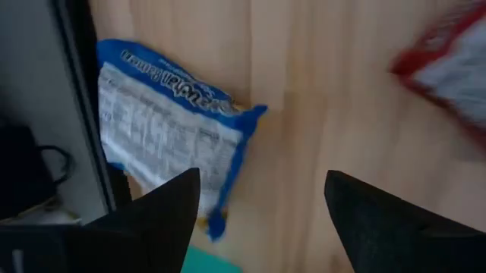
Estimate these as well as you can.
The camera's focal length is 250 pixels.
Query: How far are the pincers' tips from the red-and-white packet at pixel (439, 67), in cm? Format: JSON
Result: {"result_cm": 8.0}
